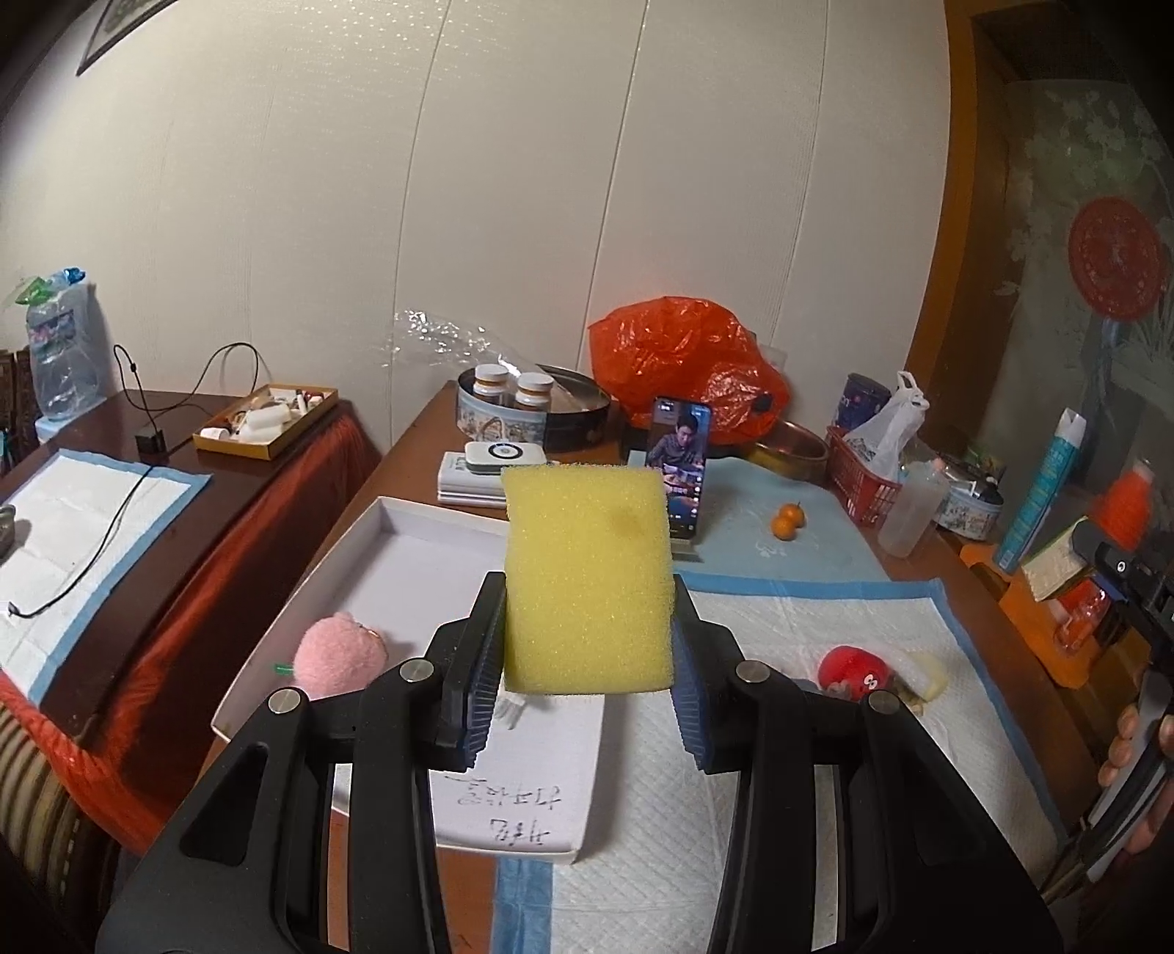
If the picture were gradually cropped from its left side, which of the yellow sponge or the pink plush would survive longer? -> The yellow sponge.
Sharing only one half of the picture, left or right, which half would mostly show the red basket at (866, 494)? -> Right.
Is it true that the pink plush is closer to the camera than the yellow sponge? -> No.
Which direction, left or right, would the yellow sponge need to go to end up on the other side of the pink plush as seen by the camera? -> Left.
